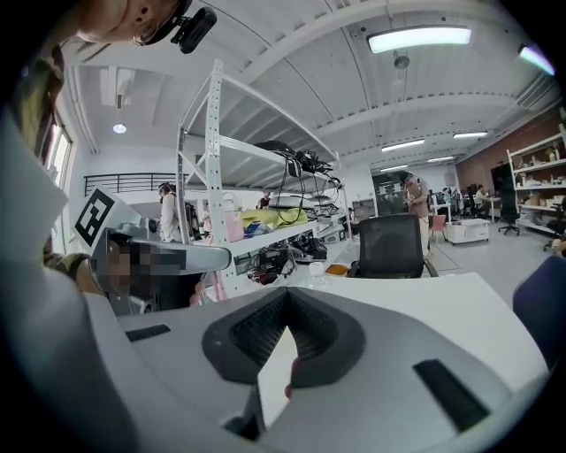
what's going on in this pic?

A fisheye view over a grey gripper at a white table in a workshop-like room, with cluttered metal shelves, an office chair and people in the background.

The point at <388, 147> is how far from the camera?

107.6 in

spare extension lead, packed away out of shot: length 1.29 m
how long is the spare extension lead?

1.29 m

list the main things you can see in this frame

A grey gripper, a white table, a black mesh-back office chair, metal shelves loaded with cables and gear, a black and white square marker, ceiling lights and a few people.

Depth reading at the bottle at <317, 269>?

10.4 in

